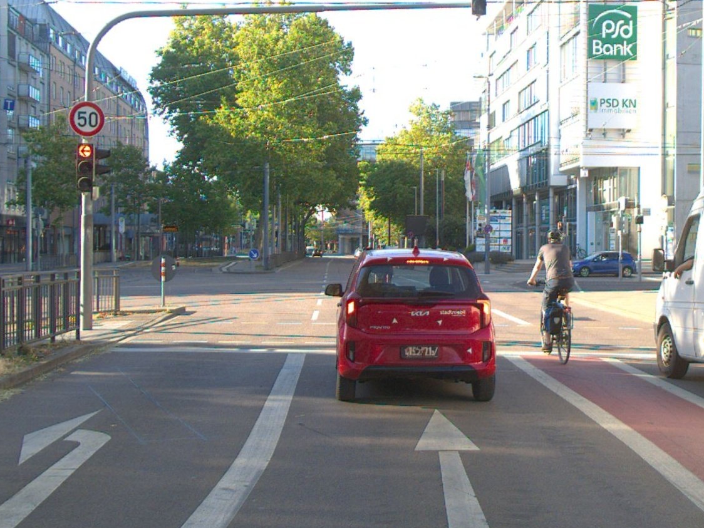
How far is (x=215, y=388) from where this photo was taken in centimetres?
1110

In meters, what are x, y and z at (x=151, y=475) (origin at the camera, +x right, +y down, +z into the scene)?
(-1.32, 1.34, 6.94)

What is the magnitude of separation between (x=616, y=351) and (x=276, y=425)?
25.7 ft

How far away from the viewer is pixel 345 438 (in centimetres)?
817

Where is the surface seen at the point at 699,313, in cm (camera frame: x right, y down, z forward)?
(401, 55, 1137)

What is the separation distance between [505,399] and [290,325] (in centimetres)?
973

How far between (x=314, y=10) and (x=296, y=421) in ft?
35.3

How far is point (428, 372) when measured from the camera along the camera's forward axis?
10.2 m

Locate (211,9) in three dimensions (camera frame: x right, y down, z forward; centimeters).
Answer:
(-248, -431, 1820)

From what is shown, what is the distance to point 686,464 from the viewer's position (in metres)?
7.17

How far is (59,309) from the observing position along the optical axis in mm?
14750

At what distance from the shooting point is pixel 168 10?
18.1 m

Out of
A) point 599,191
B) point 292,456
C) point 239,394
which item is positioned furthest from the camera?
point 599,191

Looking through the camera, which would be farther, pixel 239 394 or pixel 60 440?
pixel 239 394

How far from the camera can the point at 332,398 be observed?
1035 centimetres

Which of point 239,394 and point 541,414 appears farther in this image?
point 239,394

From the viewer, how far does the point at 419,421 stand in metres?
8.89

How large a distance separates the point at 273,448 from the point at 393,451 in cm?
93

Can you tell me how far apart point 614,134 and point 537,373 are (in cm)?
6119

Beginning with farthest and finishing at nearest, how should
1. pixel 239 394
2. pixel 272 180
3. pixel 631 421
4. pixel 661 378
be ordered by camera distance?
1. pixel 272 180
2. pixel 661 378
3. pixel 239 394
4. pixel 631 421

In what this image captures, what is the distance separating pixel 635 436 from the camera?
822 cm

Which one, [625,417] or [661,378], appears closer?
[625,417]

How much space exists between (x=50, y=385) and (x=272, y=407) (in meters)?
2.98
